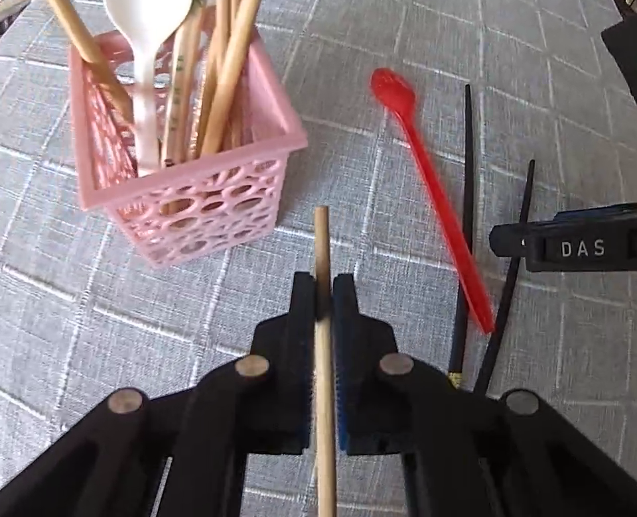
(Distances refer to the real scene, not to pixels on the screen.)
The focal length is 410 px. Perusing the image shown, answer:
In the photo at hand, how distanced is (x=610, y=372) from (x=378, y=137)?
0.754 feet

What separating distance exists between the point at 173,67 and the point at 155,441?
0.439ft

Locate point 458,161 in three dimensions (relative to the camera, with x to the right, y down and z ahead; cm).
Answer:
(9.1, -6.1, 24.7)

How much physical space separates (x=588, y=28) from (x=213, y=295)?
44.0 cm

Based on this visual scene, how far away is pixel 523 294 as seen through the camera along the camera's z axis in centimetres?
22.9

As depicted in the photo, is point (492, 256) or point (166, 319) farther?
point (492, 256)

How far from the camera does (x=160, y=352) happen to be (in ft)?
0.645

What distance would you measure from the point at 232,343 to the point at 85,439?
0.473 feet

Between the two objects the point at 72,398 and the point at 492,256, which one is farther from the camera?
the point at 492,256

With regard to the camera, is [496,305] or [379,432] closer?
[379,432]

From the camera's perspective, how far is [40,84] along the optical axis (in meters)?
0.221

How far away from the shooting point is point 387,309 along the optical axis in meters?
0.218

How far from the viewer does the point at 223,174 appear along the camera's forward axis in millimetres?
136

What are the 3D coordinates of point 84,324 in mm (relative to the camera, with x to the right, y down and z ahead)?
(-124, 40, 192)

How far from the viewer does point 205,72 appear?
0.482 feet

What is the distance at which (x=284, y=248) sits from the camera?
0.721ft

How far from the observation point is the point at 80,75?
12.1cm

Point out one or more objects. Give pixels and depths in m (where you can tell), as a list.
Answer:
- red spoon (438, 199): 0.232 m
- grey tablecloth (9, 297): 0.188 m
- pink basket (208, 204)
- wooden chopstick (322, 363)
